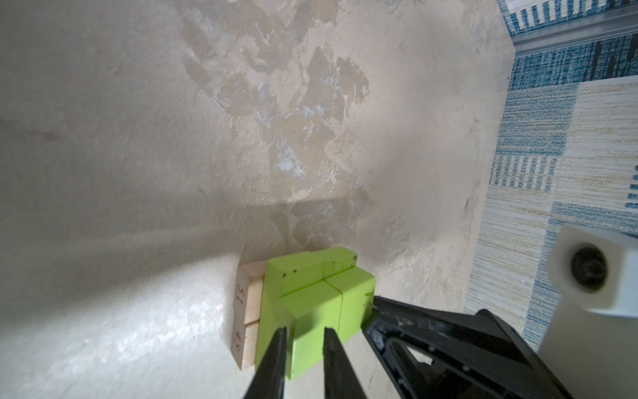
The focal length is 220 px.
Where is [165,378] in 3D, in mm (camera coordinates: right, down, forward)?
(-68, 84, 108)

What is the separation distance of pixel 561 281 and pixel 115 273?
0.692ft

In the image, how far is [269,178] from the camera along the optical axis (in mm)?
127

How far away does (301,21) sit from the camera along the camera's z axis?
12.5 centimetres

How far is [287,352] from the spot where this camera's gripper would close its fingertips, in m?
0.018

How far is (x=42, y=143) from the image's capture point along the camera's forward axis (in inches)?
2.81

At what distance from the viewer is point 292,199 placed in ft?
0.460

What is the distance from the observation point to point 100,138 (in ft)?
0.262

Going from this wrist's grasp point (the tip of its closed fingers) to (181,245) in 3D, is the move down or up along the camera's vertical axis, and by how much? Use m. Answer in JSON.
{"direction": "up", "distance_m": 0.028}

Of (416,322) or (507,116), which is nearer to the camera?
(416,322)

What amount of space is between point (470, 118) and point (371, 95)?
25.8 cm

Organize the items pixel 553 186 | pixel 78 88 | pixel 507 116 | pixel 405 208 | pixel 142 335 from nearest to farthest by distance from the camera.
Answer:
1. pixel 78 88
2. pixel 142 335
3. pixel 405 208
4. pixel 553 186
5. pixel 507 116

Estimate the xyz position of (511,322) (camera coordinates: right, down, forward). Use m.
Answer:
(0.461, 0.272, 0.500)

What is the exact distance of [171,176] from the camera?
0.096 m

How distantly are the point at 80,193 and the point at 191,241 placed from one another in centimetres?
4.3

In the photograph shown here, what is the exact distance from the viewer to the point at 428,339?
115 mm

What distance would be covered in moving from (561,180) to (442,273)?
1.066 ft

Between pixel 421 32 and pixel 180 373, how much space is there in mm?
298

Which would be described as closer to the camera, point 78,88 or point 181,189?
point 78,88

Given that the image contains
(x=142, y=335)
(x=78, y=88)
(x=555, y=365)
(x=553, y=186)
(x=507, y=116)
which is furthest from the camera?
(x=507, y=116)

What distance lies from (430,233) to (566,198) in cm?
36.7

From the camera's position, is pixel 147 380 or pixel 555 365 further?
pixel 555 365

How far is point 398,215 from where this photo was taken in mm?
237

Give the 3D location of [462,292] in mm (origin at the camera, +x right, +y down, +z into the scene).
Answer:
(344, 205, 490)

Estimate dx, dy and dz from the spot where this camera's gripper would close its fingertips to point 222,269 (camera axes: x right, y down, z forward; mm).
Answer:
(-44, -13, 24)

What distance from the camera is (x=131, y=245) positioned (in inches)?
3.58

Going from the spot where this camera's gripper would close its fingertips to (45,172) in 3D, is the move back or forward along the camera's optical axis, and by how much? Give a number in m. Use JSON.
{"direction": "back", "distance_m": 0.021}
